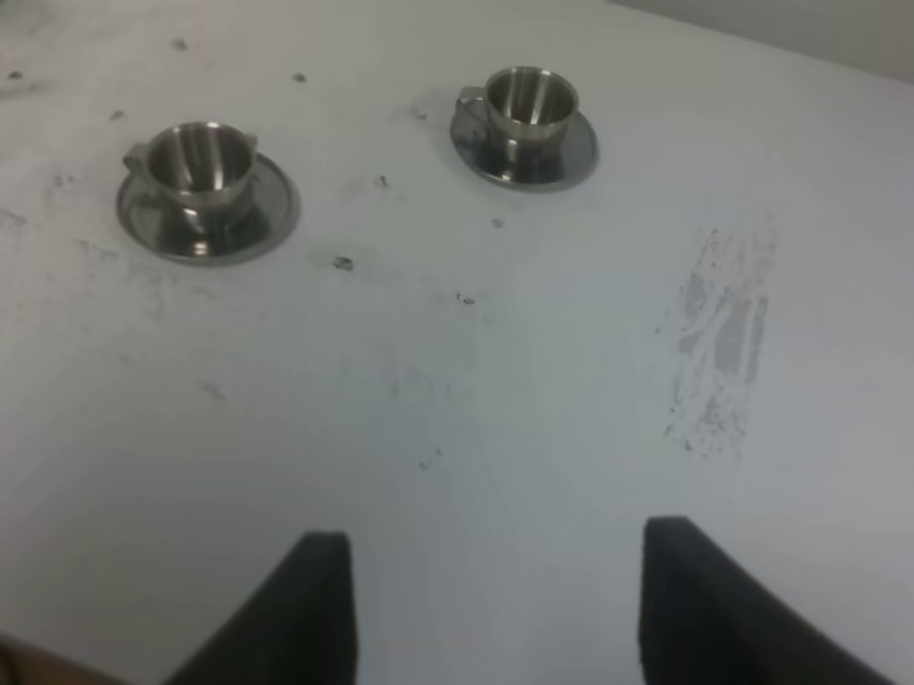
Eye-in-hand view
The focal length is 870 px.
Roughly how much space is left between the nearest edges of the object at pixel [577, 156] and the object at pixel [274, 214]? 10.6 cm
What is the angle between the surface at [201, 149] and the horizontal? 50 deg
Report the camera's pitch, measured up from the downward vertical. 39 deg
